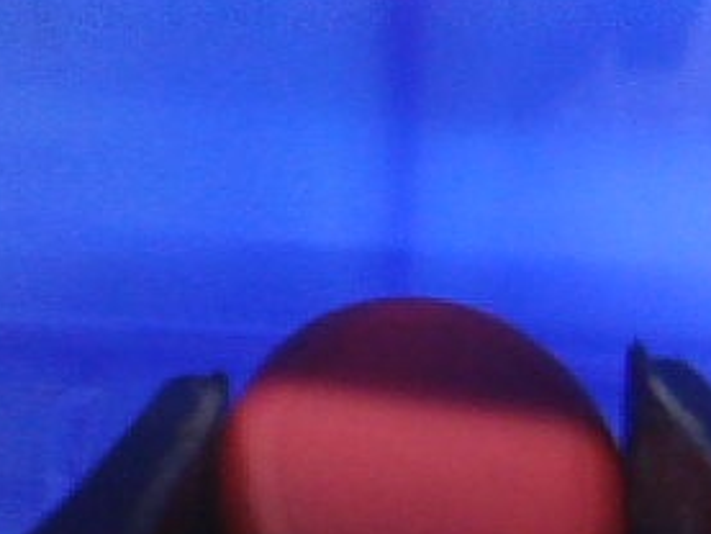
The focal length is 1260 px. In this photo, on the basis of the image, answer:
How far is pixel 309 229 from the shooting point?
5.86 inches

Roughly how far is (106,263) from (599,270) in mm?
64

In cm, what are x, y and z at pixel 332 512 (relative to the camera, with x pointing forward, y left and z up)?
(8.9, 0.2, -1.6)

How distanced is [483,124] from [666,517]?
0.127 feet

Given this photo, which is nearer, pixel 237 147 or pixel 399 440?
pixel 399 440

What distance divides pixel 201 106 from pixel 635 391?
47 mm

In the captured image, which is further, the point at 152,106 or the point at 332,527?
the point at 152,106

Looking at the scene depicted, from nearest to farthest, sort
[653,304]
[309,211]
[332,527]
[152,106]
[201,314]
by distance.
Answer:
[332,527]
[152,106]
[309,211]
[653,304]
[201,314]

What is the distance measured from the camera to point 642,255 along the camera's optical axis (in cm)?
15.0

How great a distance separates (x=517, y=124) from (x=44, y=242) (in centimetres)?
7.1

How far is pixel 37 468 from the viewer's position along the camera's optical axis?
0.197 m

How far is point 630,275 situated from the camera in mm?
158

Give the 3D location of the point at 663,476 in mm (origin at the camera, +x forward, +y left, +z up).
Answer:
(98, -24, -16)

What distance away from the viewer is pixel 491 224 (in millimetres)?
143

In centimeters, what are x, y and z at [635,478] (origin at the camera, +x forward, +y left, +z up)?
(10.6, -2.3, -1.7)

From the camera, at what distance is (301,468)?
9.1cm

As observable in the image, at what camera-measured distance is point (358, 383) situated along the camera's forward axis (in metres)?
0.094

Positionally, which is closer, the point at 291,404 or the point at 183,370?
the point at 291,404

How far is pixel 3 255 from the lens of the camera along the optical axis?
0.169 m

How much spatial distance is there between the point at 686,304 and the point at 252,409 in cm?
8.6

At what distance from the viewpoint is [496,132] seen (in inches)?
4.66

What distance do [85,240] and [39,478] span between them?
0.174 ft

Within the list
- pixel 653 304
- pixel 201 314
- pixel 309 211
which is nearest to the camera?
pixel 309 211
